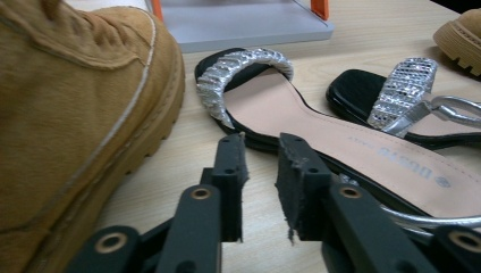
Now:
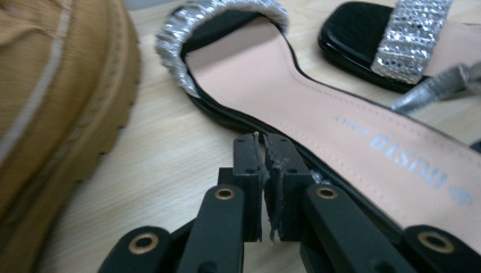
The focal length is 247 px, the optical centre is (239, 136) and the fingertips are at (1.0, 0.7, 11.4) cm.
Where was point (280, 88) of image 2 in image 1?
[299, 120]
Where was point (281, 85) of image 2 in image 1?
[299, 118]
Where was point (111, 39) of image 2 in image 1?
[171, 72]
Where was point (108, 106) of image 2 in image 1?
[161, 118]
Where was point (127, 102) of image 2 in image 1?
[172, 120]
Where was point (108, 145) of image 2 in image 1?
[153, 149]
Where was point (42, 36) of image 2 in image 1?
[139, 64]
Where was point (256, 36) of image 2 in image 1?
[269, 82]
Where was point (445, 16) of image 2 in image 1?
[426, 90]
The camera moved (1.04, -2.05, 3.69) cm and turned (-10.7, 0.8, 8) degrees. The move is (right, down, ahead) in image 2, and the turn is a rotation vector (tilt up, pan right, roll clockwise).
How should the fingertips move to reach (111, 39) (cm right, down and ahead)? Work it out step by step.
Match in image 1: (171, 72)
Lens distortion: small
With the camera's turn undone = (171, 72) rotated by (10.7, -0.8, -8) degrees = (150, 31)
Shift in x = 150 - 111 = 39 px
Pixels from centre = 150 - 239 = -89 px
Depth = (focal length · move right - pixels from centre · move ahead) / shift = (247 · 1.04 - (-89) · 3.69) / 39 = (256.88 - (-328.41)) / 39 = 585.29 / 39 = 15.0 cm
Right of the camera ≈ -7.9 cm
Down from the camera ≈ -6.0 cm
Offset = (right, down, depth) - fingertips = (-7.9, -6.0, 15.0) - (1.0, 0.7, 11.4) = (-8.9, -6.7, 3.6) cm
If I closed now, would that point be between the fingertips? no
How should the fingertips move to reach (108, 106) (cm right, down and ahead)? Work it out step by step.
Match in image 1: (161, 118)
Lens distortion: small
With the camera's turn undone = (161, 118) rotated by (10.7, -0.8, -8) degrees = (150, 82)
Shift in x = 150 - 108 = 42 px
Pixels from centre = 150 - 239 = -89 px
Depth = (focal length · move right - pixels from centre · move ahead) / shift = (247 · 1.04 - (-89) · 3.69) / 42 = (256.88 - (-328.41)) / 42 = 585.29 / 42 = 13.9 cm
Right of the camera = (x - centre x) · depth / focal length = (108 - 239) · 13.9 / 247 = -7.4 cm
Down from the camera = (y - centre y) · depth / focal length = (106 - 136) · 13.9 / 247 = -1.7 cm
Offset = (right, down, depth) - fingertips = (-7.4, -1.7, 13.9) - (1.0, 0.7, 11.4) = (-8.4, -2.4, 2.5) cm
If I closed now, would that point be between the fingertips? no
